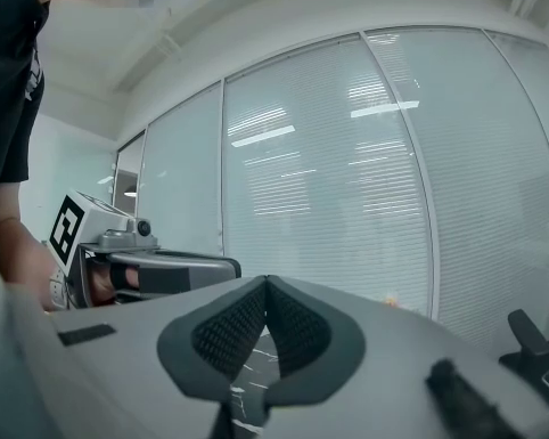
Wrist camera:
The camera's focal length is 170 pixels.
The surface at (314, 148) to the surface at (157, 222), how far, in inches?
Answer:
54.2 in
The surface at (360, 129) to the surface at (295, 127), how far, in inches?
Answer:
14.1 in
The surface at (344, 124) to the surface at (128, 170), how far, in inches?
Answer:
96.7 in
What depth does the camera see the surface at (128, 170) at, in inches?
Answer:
67.9 in
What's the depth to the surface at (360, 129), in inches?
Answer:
29.9 in
